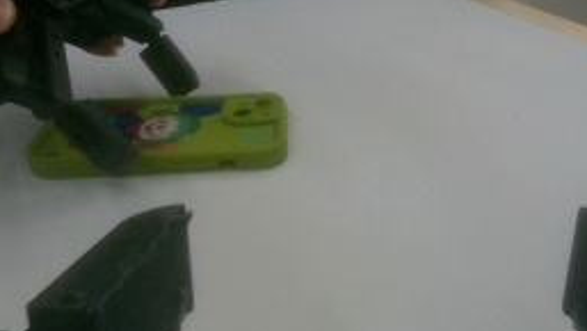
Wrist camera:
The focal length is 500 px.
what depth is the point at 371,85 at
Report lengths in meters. Approx. 0.381 m.
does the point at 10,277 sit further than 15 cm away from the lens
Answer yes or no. Yes.
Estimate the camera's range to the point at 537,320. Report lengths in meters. Approx. 0.196 m.
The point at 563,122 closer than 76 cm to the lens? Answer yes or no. Yes.
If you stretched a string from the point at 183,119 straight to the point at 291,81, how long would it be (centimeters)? Approx. 10.2 cm.
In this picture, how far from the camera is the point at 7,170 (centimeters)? Approx. 30.4 cm.
